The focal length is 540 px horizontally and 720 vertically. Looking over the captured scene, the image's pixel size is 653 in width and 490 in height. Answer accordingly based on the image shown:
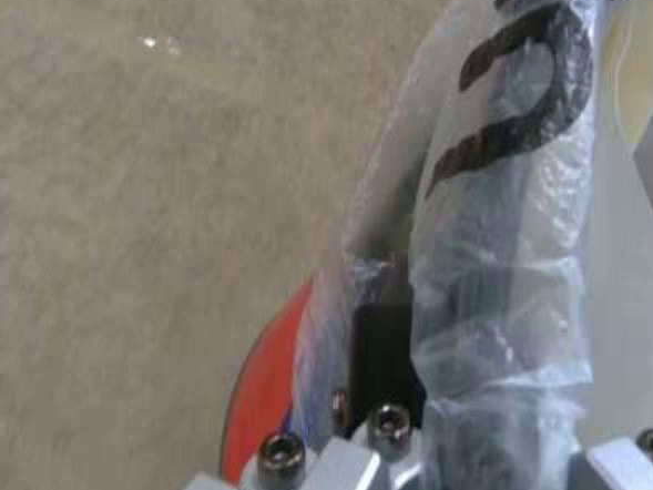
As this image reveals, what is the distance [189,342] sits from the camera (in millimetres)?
476

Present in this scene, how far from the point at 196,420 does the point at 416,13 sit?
47.7 centimetres

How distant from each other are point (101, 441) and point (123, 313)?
0.275ft

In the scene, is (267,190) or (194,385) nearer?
(194,385)

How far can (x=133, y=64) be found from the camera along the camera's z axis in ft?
1.926

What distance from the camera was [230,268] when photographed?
1.678 ft

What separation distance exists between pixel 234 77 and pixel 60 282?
240mm

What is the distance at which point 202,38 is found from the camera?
2.037ft

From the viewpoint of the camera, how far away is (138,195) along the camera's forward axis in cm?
52.5

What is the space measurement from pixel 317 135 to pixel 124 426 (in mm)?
292

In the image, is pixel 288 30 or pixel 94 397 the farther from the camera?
pixel 288 30

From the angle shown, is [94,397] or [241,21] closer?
[94,397]

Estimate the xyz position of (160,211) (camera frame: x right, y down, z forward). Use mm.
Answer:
(-152, -23, 522)

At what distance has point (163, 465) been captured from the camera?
0.433 m

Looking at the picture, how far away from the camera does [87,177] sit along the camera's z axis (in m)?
0.522

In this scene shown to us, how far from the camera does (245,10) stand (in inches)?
25.70

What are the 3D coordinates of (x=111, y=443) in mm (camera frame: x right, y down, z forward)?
(-166, 116, 432)

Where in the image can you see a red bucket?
(262, 398)

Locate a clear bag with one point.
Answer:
[516, 227]
